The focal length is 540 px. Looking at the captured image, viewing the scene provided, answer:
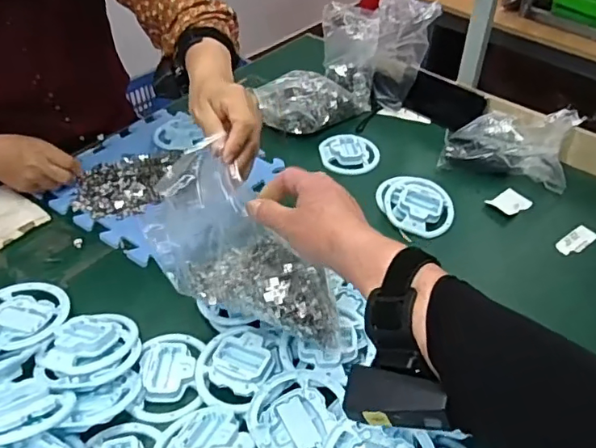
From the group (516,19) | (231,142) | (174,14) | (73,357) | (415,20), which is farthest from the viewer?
(516,19)

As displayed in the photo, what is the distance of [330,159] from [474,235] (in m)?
0.273

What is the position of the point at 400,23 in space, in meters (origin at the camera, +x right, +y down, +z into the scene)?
(0.193, -0.377, 0.993)

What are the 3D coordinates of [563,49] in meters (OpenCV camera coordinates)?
(0.714, -0.469, 1.396)

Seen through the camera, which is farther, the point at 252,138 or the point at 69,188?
the point at 69,188

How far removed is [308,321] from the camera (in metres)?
0.564

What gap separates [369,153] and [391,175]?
0.060 m

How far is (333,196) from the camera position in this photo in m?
0.439

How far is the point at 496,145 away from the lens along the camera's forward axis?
89.4 cm

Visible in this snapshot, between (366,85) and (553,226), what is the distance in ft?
1.439

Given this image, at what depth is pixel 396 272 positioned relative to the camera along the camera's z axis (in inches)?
14.42

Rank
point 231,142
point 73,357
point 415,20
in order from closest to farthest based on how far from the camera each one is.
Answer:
point 231,142, point 73,357, point 415,20

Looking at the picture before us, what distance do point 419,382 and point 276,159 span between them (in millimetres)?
615

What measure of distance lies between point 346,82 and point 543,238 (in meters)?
0.470

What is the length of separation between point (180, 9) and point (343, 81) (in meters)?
0.423

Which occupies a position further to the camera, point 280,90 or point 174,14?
point 280,90

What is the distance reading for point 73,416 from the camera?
21.49 inches

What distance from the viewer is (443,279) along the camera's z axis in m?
0.364

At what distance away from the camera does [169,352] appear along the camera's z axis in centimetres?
62.8

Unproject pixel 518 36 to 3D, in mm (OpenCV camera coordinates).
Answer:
(577, -489, 1361)

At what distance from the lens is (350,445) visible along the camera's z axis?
51.4cm

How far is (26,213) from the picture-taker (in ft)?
2.645

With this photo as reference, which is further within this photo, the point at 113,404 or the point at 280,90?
the point at 280,90
